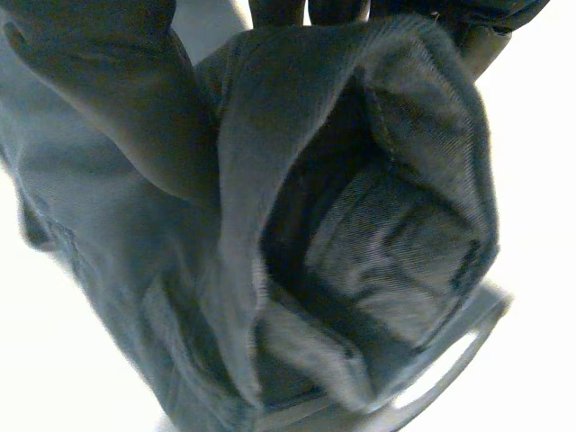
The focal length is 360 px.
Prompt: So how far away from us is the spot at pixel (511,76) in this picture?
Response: 569 millimeters

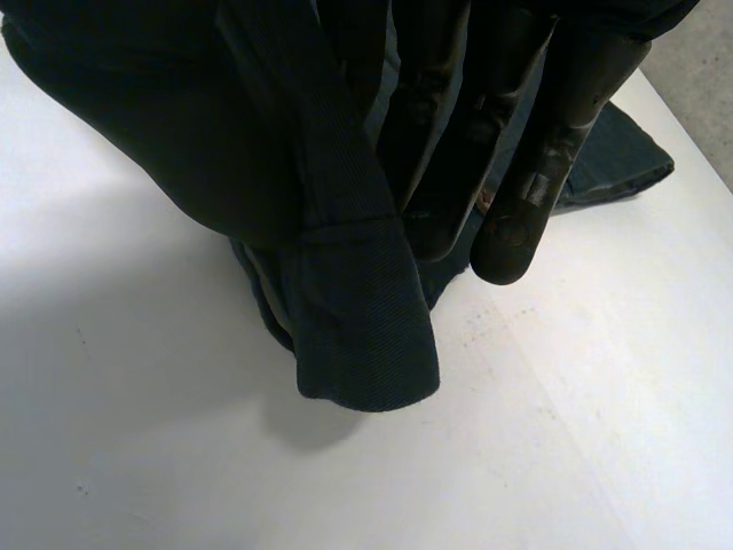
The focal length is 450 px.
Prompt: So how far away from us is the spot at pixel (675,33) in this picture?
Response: 564 millimeters

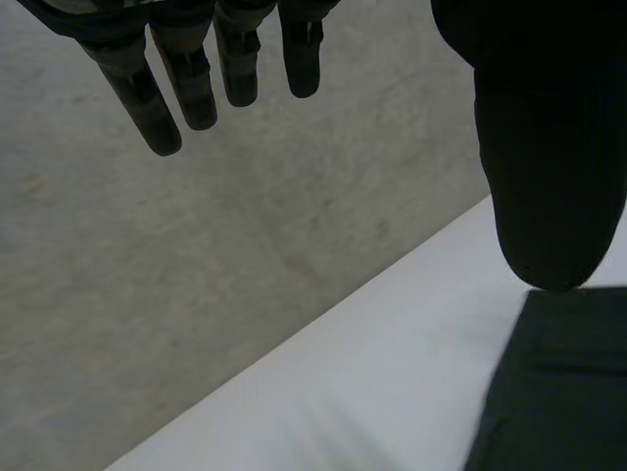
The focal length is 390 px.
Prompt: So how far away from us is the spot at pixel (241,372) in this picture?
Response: 642 millimeters

